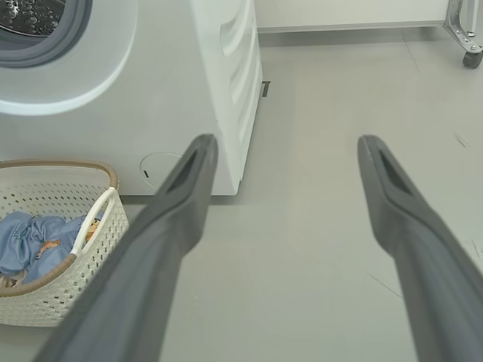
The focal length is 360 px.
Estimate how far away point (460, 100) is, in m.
0.872
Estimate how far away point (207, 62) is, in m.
0.492
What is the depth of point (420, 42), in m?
1.140
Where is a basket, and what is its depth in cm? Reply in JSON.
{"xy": [67, 188], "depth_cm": 61.3}
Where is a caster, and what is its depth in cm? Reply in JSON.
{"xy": [473, 57], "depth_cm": 96.6}
